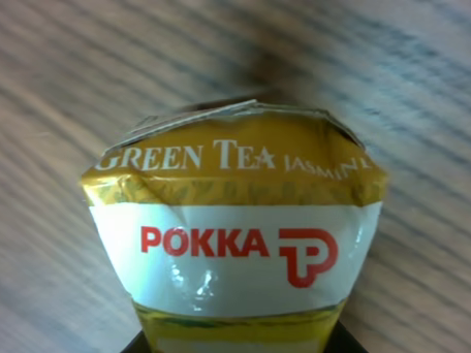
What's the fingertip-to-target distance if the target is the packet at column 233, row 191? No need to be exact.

~5 cm

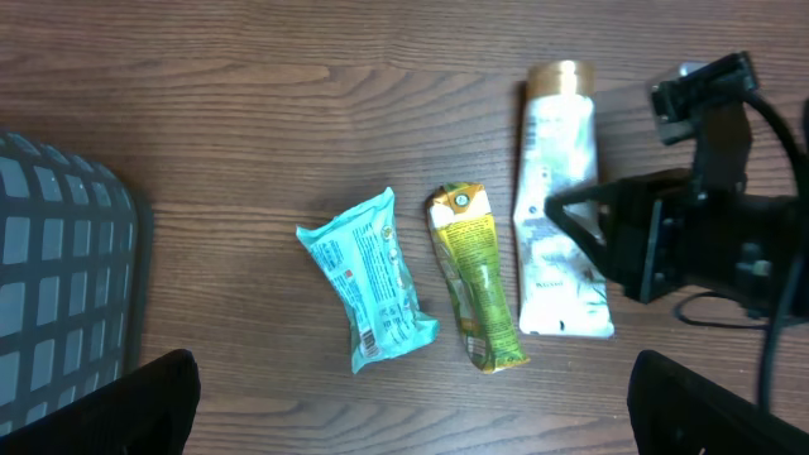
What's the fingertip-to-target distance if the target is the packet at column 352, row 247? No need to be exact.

~23 cm

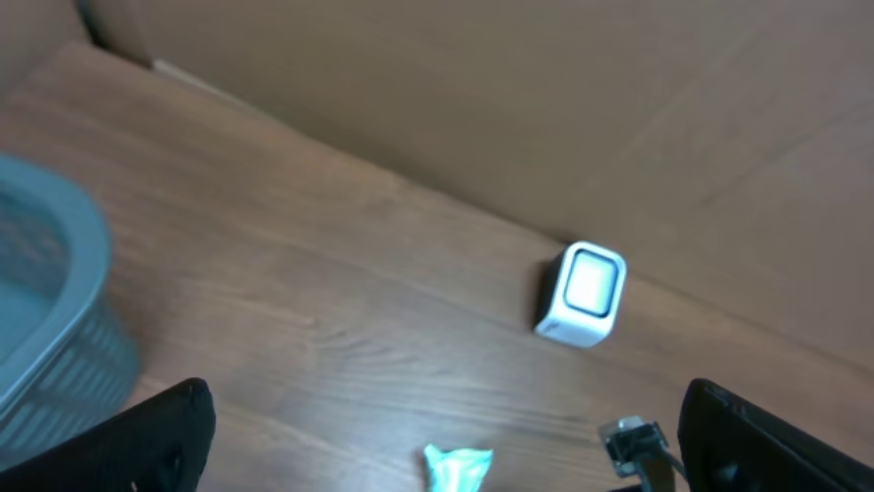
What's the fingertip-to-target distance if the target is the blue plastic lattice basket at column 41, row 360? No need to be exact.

~24 cm

